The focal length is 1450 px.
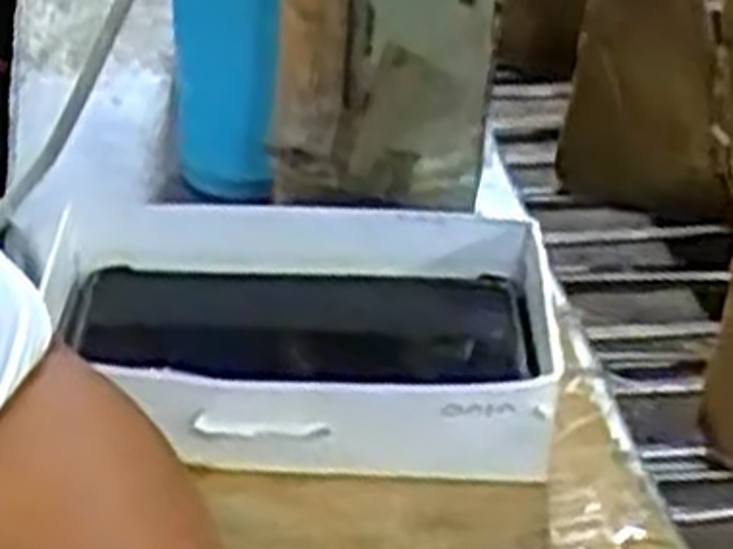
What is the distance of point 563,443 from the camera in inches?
21.36

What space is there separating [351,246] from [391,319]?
4.4 centimetres

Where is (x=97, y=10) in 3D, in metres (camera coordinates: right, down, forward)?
(-0.150, -0.148, 0.815)

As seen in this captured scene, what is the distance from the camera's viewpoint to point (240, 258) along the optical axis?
573mm

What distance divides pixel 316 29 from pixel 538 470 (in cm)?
18.4

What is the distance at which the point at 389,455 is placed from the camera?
1.675 feet

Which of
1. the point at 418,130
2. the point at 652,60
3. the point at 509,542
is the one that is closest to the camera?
the point at 509,542

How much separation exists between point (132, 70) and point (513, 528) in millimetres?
368

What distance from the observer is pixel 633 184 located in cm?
74.5

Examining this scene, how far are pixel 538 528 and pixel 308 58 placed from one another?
0.20m

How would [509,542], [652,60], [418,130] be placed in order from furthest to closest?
[652,60] > [418,130] > [509,542]

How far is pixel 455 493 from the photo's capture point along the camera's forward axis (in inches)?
20.44

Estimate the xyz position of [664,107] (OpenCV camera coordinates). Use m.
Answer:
(0.140, -0.078, 0.695)

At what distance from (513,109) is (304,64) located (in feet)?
0.84

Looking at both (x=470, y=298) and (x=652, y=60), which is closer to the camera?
(x=470, y=298)

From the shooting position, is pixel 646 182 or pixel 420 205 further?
pixel 646 182

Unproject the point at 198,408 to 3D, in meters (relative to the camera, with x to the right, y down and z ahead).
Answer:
(-0.058, 0.046, 0.494)

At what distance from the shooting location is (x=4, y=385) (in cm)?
36.4

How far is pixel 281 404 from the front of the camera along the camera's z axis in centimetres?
48.9

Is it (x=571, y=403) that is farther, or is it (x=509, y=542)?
(x=571, y=403)

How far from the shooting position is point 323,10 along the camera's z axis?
1.804 ft

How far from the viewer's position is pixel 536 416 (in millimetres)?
501

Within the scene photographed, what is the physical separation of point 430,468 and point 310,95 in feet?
0.50
